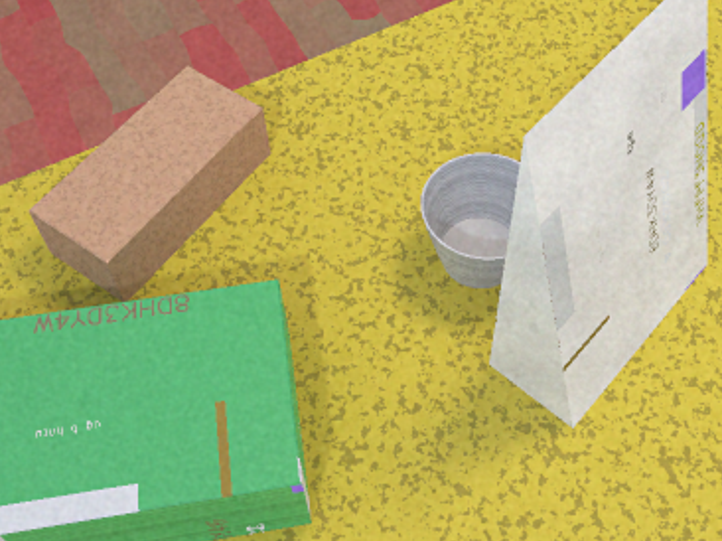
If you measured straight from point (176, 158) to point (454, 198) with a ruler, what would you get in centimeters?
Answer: 13.8
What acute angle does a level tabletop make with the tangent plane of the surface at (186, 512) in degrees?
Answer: 89
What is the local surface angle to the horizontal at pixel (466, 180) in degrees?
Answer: 77
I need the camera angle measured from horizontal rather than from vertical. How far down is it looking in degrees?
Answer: 59
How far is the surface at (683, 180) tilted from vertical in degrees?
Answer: 16
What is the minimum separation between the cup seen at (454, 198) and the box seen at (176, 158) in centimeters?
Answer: 9.7
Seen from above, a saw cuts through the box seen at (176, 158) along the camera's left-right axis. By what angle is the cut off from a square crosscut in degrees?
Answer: 39
